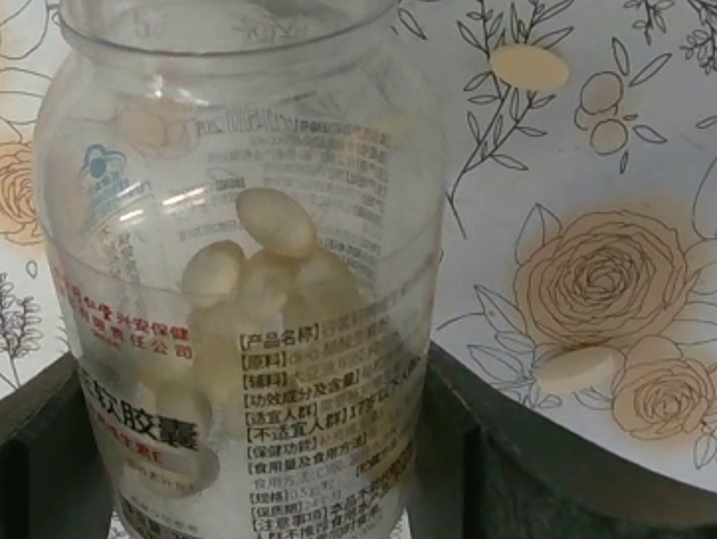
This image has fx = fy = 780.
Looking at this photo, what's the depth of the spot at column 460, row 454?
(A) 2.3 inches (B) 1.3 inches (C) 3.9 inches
(C) 3.9 inches
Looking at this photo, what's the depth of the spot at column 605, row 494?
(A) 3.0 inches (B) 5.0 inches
(A) 3.0 inches
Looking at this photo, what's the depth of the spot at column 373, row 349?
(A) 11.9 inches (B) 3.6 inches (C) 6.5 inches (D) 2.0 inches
(B) 3.6 inches
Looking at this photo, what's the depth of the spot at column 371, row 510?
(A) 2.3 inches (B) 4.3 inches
(B) 4.3 inches
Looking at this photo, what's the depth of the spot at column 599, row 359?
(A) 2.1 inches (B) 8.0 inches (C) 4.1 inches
(B) 8.0 inches
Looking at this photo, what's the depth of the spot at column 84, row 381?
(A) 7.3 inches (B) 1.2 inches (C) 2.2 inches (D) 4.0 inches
(D) 4.0 inches
